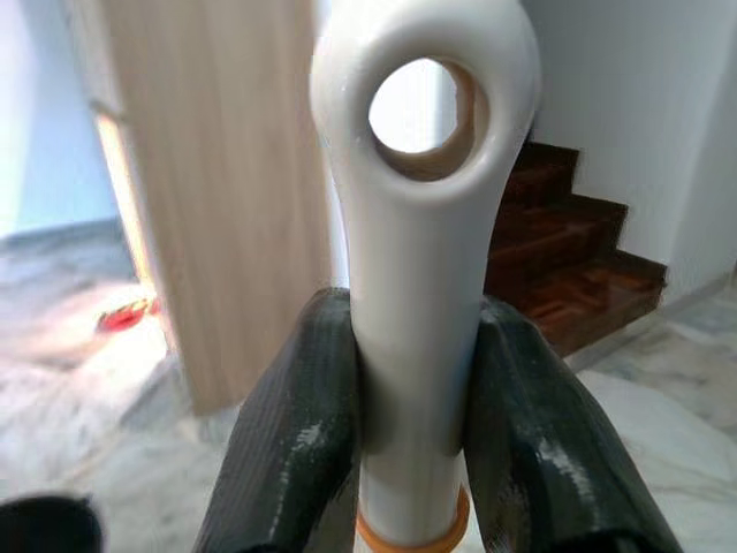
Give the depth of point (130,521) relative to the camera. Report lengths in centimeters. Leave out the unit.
95.9
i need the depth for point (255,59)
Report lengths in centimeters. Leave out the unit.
101.3
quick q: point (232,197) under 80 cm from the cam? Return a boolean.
false
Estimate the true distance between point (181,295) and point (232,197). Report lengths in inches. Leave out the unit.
10.2
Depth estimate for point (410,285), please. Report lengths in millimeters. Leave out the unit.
64
